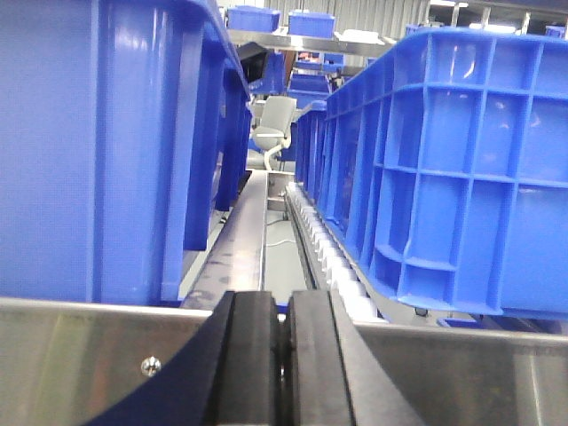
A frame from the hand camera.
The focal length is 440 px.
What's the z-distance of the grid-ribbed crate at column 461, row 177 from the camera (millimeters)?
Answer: around 245mm
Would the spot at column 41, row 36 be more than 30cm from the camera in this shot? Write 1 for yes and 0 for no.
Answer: 0
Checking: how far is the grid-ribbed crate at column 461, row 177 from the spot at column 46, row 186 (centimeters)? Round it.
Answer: around 21cm
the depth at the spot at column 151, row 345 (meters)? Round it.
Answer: around 0.20m
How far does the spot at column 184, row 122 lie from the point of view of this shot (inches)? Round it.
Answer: around 9in
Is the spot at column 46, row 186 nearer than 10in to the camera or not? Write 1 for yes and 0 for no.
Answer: 1
